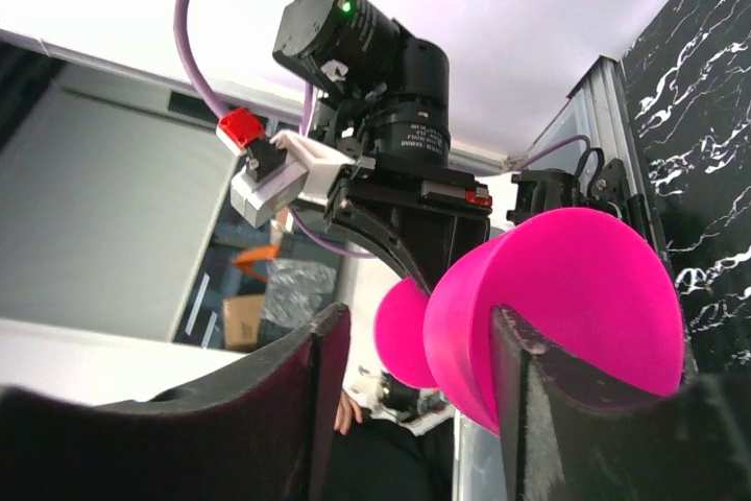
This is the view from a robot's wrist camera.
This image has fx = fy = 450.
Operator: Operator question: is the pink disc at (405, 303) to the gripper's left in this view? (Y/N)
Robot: Y
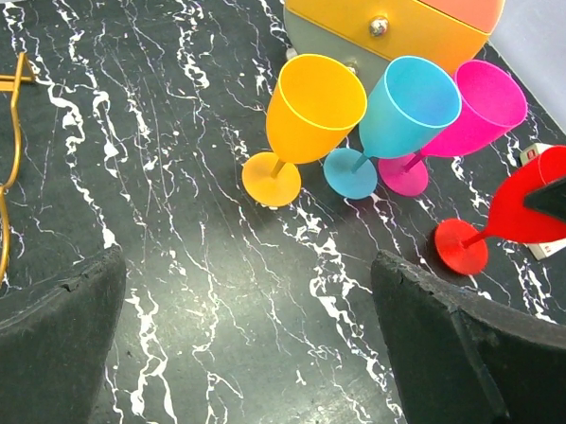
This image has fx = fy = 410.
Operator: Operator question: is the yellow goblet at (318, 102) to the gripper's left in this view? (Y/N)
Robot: N
